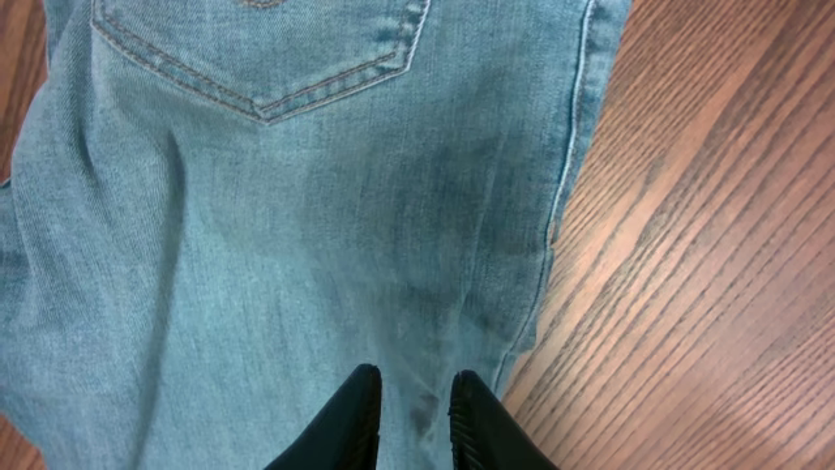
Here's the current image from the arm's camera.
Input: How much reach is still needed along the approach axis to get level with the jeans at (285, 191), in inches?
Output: Roughly 4.3 in
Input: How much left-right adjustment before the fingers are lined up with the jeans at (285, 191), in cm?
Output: Left: 6.0 cm
